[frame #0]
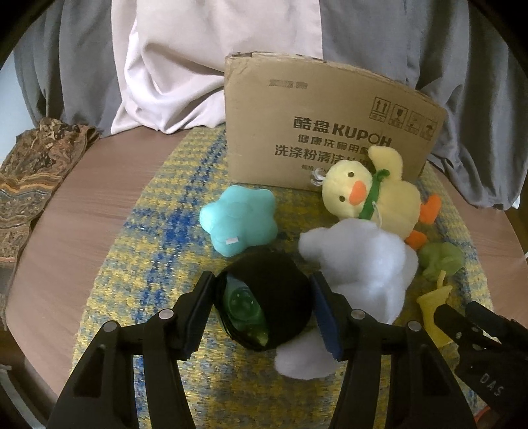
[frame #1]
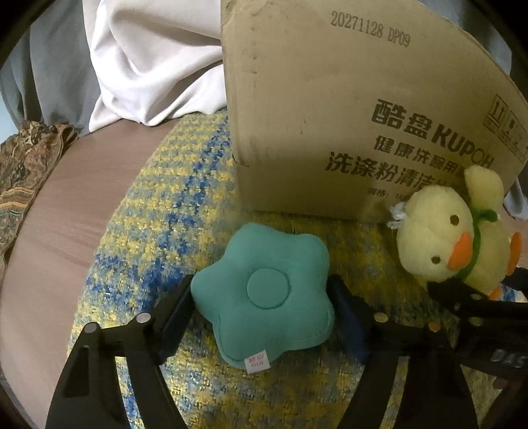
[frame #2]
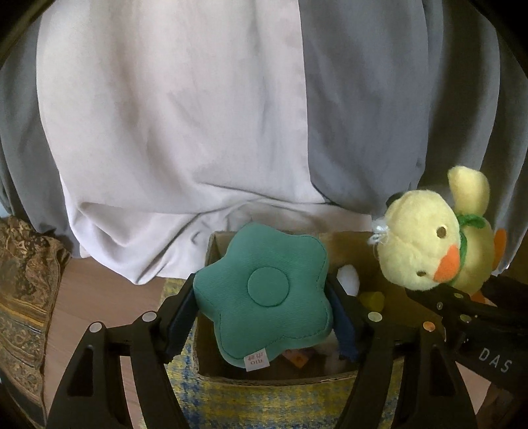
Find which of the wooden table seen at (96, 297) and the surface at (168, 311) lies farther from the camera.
The wooden table seen at (96, 297)
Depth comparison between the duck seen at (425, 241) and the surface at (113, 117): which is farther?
The surface at (113, 117)
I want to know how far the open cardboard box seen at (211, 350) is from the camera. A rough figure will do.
Approx. 15 cm
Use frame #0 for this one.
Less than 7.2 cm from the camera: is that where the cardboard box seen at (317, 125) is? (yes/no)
No
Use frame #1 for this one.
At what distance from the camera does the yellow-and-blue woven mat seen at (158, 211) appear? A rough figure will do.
Approx. 15 cm
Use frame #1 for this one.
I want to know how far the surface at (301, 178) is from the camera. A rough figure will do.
Approx. 11 cm
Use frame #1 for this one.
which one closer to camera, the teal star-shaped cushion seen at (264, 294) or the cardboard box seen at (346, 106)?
The cardboard box
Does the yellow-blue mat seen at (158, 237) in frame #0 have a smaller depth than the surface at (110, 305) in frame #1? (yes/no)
No
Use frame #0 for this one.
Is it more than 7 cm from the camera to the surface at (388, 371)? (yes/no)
Yes
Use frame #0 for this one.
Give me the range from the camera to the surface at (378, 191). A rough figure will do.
Approx. 17 cm
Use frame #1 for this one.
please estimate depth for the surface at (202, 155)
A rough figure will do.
Approx. 19 cm
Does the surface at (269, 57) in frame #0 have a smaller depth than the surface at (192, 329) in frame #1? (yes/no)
No
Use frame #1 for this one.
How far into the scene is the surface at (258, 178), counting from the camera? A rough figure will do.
Approx. 12 cm
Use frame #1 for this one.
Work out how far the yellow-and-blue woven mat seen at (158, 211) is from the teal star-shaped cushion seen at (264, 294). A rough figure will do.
Approx. 11 cm
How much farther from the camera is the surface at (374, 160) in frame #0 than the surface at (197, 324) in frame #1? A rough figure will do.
7 cm
